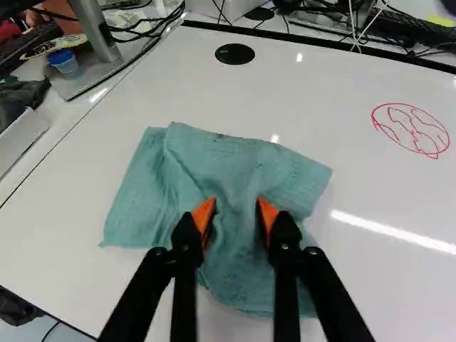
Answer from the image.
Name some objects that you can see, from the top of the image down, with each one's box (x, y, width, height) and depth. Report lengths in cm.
- metal monitor stand: [45, 0, 114, 100], 41.2 cm
- blue-lidded plastic cup: [47, 48, 32, 26], 37.2 cm

